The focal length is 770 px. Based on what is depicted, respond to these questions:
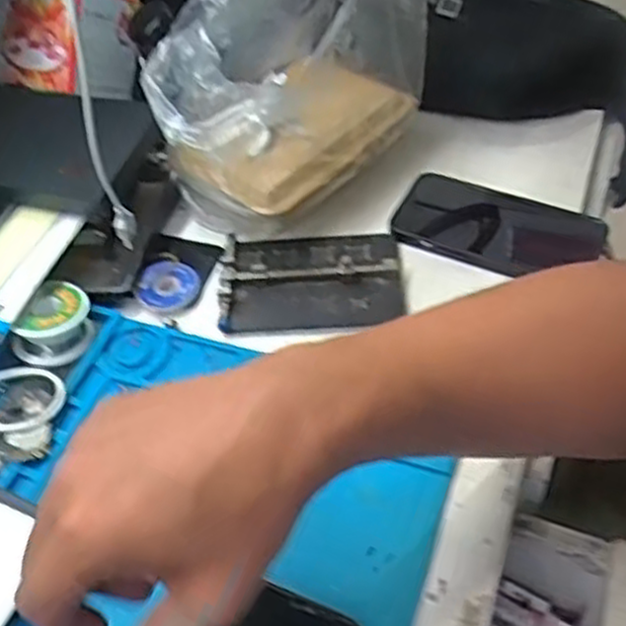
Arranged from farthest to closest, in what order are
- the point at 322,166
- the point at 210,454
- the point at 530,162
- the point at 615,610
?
the point at 530,162, the point at 322,166, the point at 615,610, the point at 210,454

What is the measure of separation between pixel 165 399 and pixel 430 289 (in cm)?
29.1

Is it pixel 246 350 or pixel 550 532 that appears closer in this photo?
pixel 550 532

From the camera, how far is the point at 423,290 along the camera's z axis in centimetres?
56.1

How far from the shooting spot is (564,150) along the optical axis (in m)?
0.642

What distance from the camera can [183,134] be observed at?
51.1 centimetres

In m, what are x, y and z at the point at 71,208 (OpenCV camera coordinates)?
(-0.172, -0.074, 0.538)

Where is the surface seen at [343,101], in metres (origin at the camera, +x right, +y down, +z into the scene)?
(0.024, -0.167, 0.602)

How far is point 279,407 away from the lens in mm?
301

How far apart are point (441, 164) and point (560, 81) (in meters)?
0.149

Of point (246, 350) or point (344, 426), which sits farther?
point (246, 350)

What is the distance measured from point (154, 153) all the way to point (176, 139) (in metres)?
0.114

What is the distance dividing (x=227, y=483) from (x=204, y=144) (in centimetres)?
29.0

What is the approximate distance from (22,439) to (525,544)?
0.309 metres

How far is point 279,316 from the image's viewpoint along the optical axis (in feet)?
1.755

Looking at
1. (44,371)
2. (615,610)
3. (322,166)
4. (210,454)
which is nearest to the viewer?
(210,454)

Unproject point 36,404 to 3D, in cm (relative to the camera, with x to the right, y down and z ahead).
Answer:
(-17.7, 5.8, 48.8)

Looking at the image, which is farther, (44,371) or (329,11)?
(329,11)

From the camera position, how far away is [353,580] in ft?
1.350

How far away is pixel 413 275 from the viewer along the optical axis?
1.856 feet

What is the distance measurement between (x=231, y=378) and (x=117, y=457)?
0.186 feet

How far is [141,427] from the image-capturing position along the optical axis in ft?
0.991

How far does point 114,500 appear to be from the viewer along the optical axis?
0.919ft
